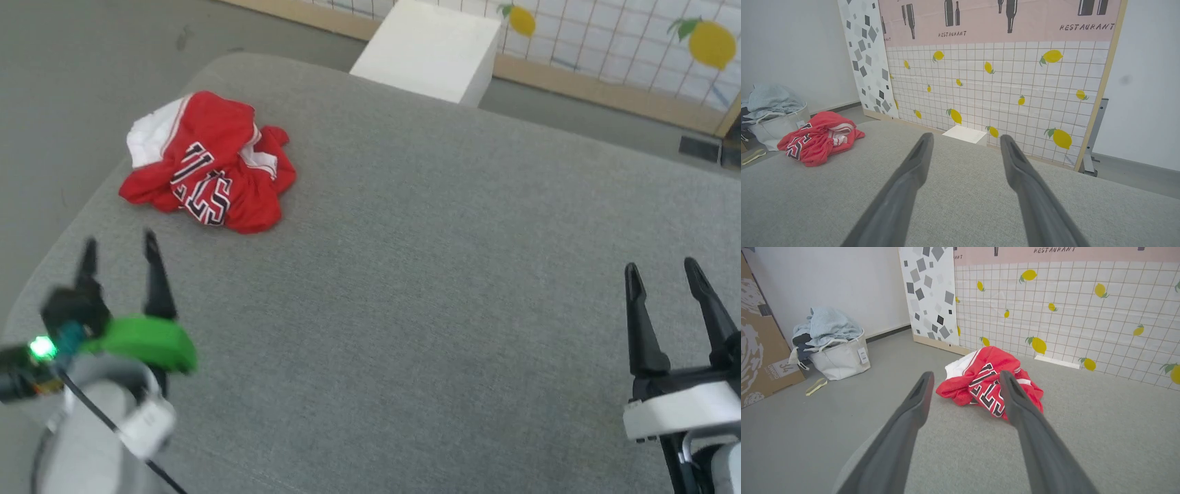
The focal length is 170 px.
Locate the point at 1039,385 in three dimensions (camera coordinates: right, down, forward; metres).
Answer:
(0.180, 0.048, 0.375)

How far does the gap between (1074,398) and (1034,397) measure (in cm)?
10.4

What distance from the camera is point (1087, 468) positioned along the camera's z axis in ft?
0.699

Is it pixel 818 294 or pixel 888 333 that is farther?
pixel 888 333

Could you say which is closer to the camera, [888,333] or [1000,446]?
[1000,446]

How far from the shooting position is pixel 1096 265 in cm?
67.6

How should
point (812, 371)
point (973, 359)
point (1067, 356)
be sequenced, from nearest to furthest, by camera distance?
point (973, 359), point (1067, 356), point (812, 371)

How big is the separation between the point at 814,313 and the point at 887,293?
0.829 m

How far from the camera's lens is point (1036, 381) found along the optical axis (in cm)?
38.9

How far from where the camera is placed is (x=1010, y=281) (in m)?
0.914

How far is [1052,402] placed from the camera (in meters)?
0.324

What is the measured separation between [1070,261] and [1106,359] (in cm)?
48.8

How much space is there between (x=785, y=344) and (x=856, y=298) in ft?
2.362

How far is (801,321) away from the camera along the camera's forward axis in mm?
1273

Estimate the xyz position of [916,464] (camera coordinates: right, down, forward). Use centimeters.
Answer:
(-6.3, 14.7, 24.7)

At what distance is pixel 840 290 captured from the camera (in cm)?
142.2

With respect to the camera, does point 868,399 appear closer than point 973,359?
No

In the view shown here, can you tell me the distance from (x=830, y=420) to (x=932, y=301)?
101.3 cm

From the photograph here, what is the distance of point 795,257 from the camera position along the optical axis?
1135mm

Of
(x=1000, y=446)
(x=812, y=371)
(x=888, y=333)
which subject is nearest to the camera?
(x=1000, y=446)

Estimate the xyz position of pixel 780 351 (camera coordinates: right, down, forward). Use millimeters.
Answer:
(-1137, -86, 1022)

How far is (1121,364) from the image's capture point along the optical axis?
768 millimetres

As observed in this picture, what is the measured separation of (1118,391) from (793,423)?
4.280ft
